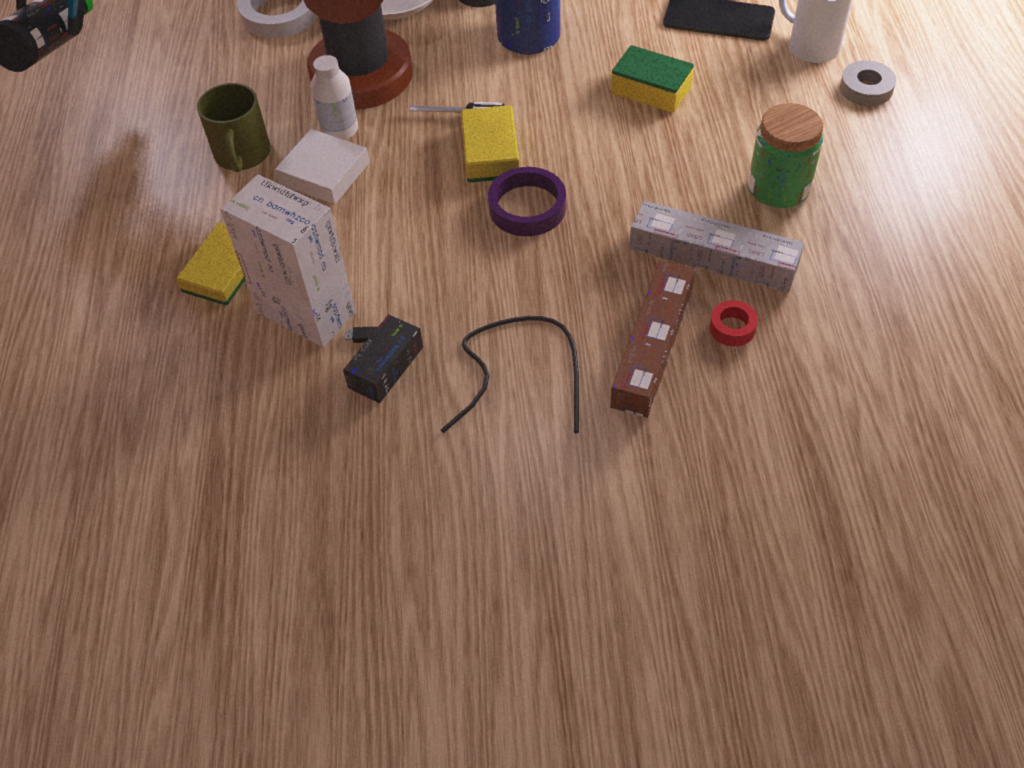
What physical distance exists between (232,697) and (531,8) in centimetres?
95.4

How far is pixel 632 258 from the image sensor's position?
1.313 m

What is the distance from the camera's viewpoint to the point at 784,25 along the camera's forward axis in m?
1.555

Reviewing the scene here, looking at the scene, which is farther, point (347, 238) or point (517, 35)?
point (517, 35)

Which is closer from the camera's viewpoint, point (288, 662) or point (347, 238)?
point (288, 662)

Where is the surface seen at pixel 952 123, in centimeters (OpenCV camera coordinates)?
(56.8, -33.6, 142.6)

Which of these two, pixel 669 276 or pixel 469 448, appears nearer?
pixel 469 448

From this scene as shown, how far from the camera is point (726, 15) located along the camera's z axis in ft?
5.119

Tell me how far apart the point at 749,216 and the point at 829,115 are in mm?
217

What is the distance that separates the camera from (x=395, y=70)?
1.478 m

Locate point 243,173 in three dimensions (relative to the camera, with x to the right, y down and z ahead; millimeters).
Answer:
(-346, -271, 1424)

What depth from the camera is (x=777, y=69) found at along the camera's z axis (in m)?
1.501

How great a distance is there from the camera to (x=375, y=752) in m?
0.985

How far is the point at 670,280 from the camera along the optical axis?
1241 mm

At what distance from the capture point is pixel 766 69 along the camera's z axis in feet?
4.928

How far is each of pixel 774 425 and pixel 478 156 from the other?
19.79 inches

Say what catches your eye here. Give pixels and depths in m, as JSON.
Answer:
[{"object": "sponge", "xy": [213, 269], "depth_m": 1.296}]

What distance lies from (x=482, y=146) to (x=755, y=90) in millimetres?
386
